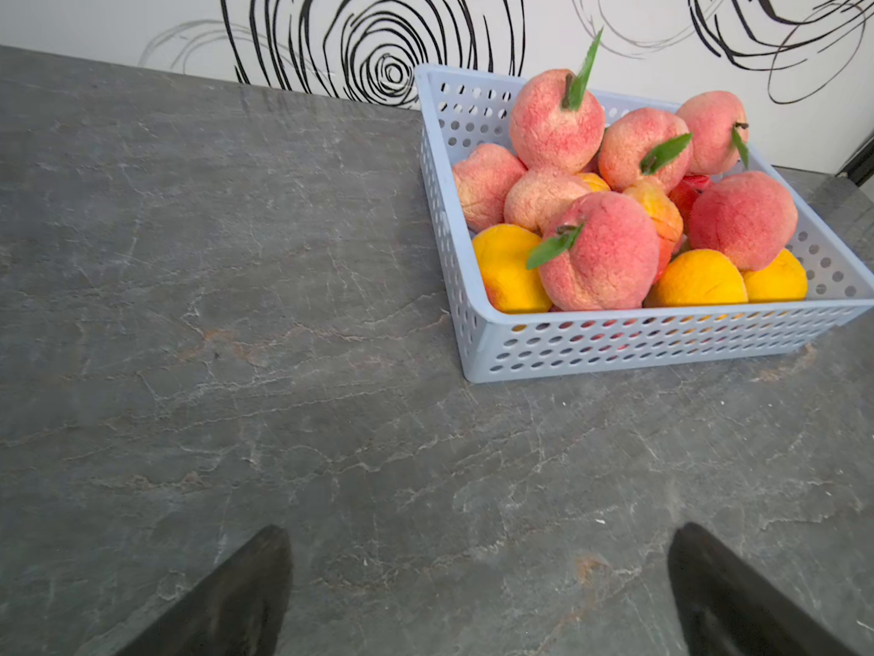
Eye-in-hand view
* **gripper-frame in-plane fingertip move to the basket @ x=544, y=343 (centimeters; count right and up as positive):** [4.0, -3.8]
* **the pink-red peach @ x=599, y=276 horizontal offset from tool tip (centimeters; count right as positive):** 6.5
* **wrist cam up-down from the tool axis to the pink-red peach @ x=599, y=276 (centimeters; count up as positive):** 0.8
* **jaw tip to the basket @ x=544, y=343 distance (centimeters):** 15.8
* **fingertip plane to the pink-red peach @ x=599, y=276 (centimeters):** 13.7
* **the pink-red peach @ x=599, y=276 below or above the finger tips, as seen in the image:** above
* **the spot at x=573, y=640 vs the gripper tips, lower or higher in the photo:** lower
